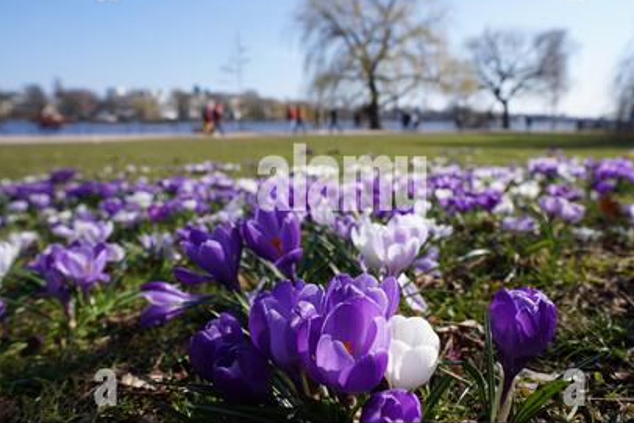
Input: In the actual world, the crocus bud at (520, 327) is how far from the purple crocus flower at (345, 342) in inches? Round it.
Output: 3 inches.
Input: If I drew a straight line from the white crocus flower at (411, 351) to the green leaf at (539, 400), how long would it be in inches? Round it.
Output: 3 inches.
Input: What is the depth value of the white crocus flower at (411, 351) in inches? Round it.
Output: 11 inches.
Input: Estimate the distance from the camera to the green leaf at (539, 400). Give it in inches. Round it.
Output: 12 inches.
Input: Is the crocus bud at (520, 327) further away from the camera than the surface at (389, 244)? (Y/N)
Output: N.
Input: Give the depth of the purple crocus flower at (345, 342) relative to the camera. Give it in inches. Round it.
Output: 11 inches.
Input: ok so the surface at (622, 358) and the surface at (395, 355), which one is further away from the camera in this shot
Output: The surface at (622, 358).
